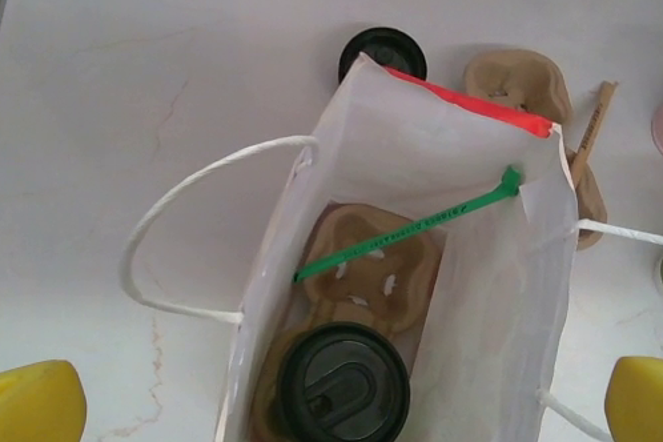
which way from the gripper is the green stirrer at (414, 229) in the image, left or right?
right
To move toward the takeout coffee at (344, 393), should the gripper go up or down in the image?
down
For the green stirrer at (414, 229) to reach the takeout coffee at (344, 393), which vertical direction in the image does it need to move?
down
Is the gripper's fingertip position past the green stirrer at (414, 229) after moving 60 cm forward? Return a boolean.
True
